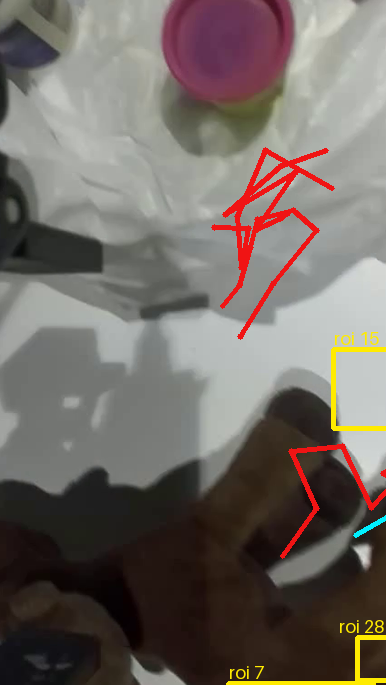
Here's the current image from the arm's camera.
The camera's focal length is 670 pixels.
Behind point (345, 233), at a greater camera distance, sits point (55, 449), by 4.4 inches.
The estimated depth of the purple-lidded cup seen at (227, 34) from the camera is 10.2 inches.
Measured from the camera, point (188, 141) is 12.2 inches away.
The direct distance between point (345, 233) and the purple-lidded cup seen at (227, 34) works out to 3.7 inches.
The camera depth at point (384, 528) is 10.8 inches.
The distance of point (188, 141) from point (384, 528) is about 7.5 inches.
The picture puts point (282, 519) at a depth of 11.5 inches.
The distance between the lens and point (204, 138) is 12.2 inches.
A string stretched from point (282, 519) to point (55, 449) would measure 4.9 inches.
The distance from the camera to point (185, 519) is 11.3 inches.
